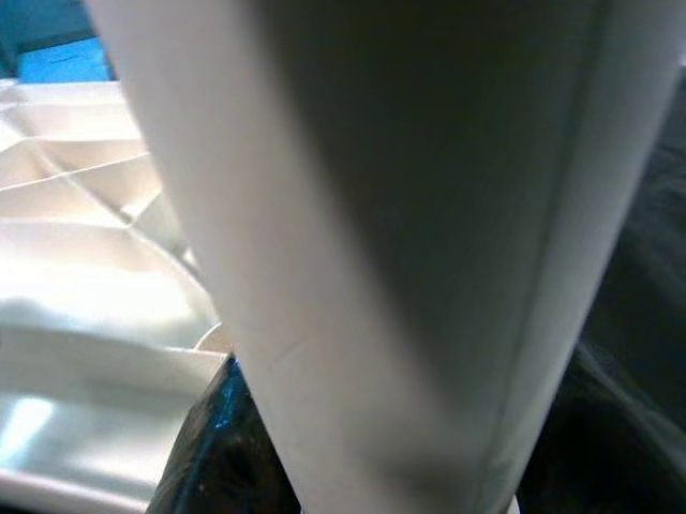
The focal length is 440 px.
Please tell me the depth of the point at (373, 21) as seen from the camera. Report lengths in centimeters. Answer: 3.8
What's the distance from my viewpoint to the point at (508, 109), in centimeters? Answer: 4.0
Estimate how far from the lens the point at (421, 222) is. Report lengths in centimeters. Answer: 4.5
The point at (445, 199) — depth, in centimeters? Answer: 4.4
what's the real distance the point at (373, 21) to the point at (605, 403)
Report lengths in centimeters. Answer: 5.6
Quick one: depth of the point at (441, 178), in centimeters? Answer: 4.3
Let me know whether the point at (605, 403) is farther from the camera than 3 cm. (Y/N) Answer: Y.
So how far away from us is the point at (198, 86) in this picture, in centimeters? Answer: 4.5
